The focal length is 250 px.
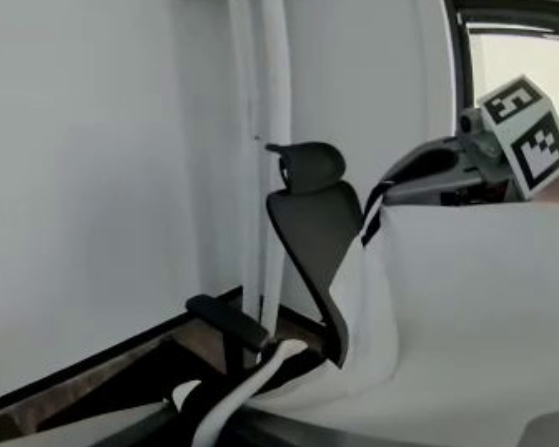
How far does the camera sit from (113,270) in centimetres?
105.6

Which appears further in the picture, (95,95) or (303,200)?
(95,95)

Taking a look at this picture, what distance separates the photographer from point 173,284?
54.43 inches

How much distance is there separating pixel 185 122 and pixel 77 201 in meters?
0.727

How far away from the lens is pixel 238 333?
1.882 feet

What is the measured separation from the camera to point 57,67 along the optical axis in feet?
2.434

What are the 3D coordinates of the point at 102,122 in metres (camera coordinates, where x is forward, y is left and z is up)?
(0.943, 0.751, 0.509)

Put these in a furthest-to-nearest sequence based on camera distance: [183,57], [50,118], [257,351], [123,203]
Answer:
[183,57] > [123,203] > [50,118] > [257,351]

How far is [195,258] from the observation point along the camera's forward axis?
4.894ft

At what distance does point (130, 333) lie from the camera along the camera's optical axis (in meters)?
1.163

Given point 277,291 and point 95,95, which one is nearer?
point 95,95

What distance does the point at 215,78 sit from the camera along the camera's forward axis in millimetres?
1440

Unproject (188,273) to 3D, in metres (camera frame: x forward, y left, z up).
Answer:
(1.465, 0.551, -0.303)

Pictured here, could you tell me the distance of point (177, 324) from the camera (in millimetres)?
1421

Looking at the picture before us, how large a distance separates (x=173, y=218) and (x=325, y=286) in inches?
38.08

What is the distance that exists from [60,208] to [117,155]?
369 mm

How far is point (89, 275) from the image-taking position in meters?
0.948

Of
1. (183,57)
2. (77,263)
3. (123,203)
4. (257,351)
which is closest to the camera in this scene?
(257,351)

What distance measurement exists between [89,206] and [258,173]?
83.1 centimetres

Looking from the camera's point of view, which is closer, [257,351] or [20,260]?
[257,351]

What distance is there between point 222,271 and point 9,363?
4.677ft

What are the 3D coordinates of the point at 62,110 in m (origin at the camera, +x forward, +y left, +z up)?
(0.789, 0.852, 0.546)

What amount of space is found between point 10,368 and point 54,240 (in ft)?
2.363
